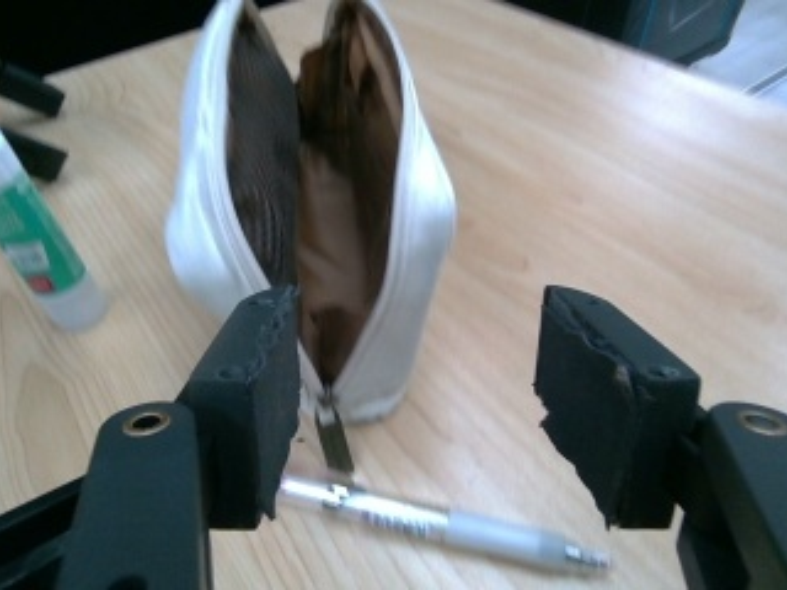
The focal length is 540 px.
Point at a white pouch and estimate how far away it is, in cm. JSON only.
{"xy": [316, 202], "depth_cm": 31.3}
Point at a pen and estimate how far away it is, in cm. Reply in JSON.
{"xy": [529, 546], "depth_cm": 18.0}
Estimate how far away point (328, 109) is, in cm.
32.9
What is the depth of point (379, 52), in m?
0.221
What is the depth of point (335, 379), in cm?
19.3
